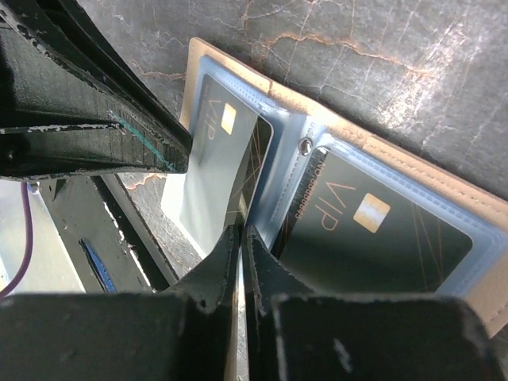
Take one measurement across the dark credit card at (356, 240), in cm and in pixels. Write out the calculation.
Actual size ≈ 5.4 cm
Opposite edges: (293, 202), (435, 288)
Size in the image = √((435 − 293)² + (288 − 202)²) = 166 px
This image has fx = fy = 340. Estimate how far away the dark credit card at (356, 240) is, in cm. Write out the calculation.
Depth = focal length × actual size ÷ size in the image = 340 × 5.4 ÷ 166 = 11.1 cm
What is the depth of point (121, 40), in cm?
21.7
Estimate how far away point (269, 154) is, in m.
0.133
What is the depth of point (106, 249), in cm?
28.7
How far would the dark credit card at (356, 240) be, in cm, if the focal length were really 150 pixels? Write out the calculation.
Depth = focal length × actual size ÷ size in the image = 150 × 5.4 ÷ 166 = 4.9 cm
